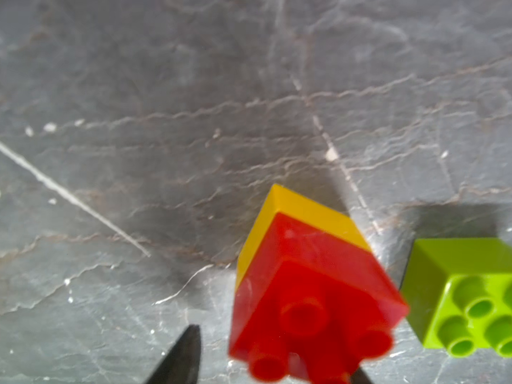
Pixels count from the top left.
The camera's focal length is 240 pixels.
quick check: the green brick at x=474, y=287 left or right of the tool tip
For the green brick at x=474, y=287, it's right.
